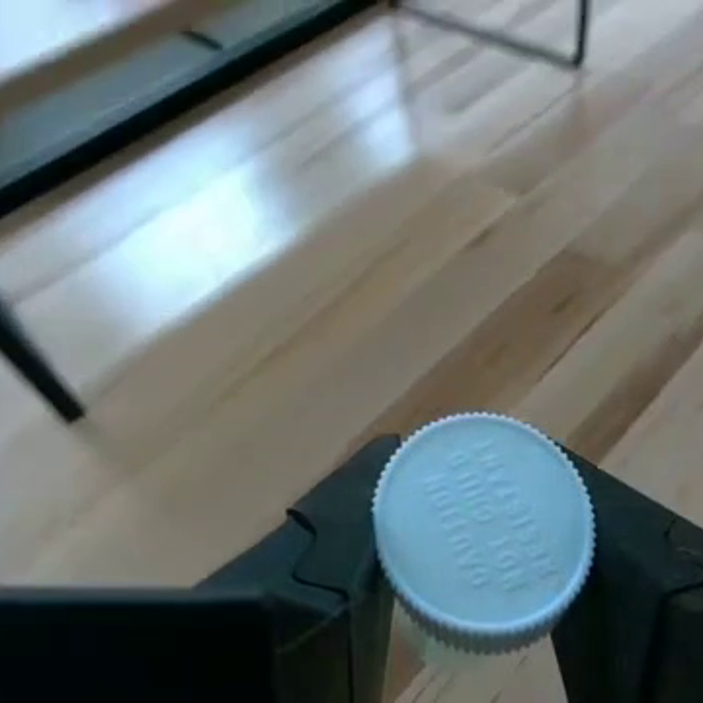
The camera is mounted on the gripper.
Prompt: Tell me if the white-capped bottle located at (483, 528) would slide into a 6cm opening without touching the sides. Return a boolean.
Response: True

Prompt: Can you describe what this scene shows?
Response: A dark gripper holds a container with a round, ridged white cap that has raised lettering on it. Below is a light wooden plank floor with a bright patch of reflected light. Thin black furniture legs and a dark frame are visible toward the top and left.

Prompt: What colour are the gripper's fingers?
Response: Black

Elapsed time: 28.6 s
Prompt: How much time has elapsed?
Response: The elapsed time is 28.6 seconds.

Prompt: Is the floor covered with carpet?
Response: No, it's wooden planks.

